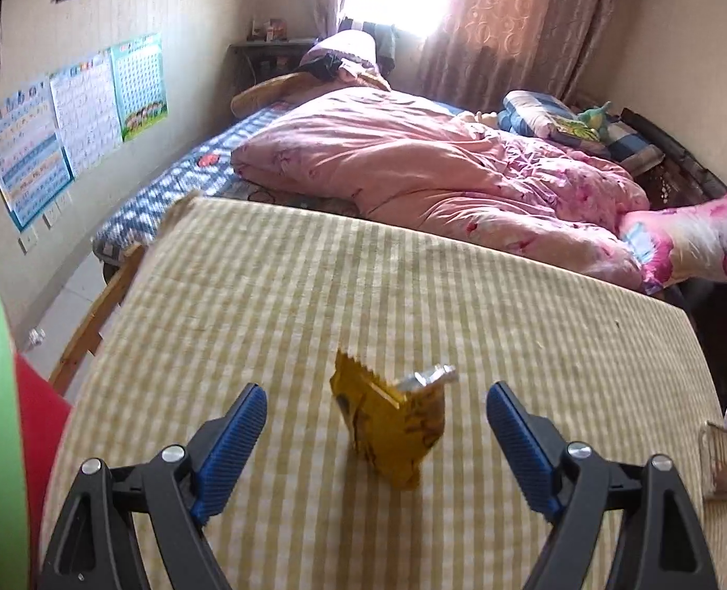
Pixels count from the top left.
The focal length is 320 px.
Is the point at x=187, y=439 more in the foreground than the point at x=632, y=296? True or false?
True.

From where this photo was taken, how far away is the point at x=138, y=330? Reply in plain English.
Approximately 0.154 m.

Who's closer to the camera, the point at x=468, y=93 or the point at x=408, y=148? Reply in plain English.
The point at x=408, y=148 is in front.

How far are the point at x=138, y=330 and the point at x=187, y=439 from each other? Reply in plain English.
~0.074 m

